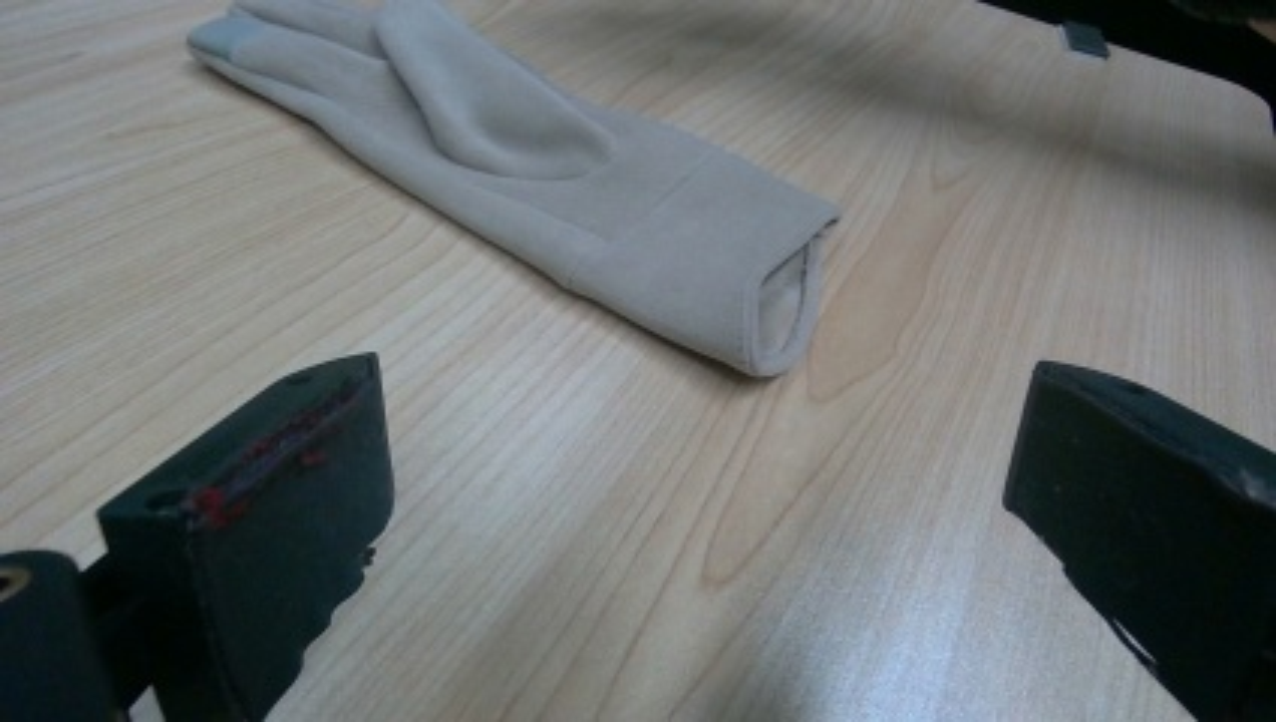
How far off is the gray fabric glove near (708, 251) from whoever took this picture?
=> 7.7in.
